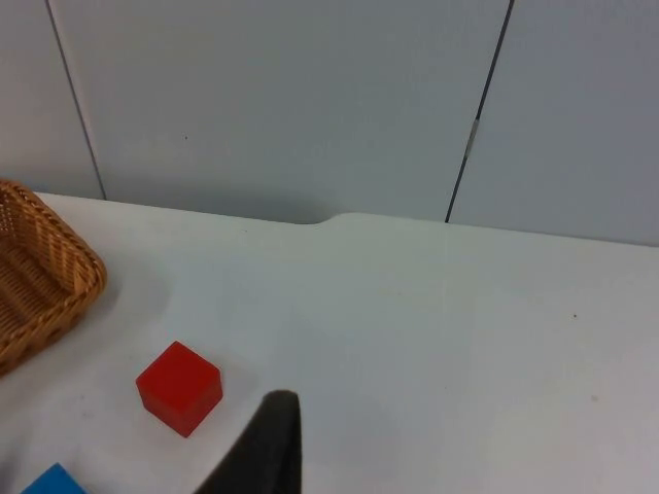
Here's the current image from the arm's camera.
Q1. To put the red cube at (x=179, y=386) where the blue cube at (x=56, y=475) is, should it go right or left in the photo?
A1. left

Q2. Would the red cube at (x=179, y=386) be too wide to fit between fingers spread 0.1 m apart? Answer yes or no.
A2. no

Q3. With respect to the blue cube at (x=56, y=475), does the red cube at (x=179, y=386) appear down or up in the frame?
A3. up

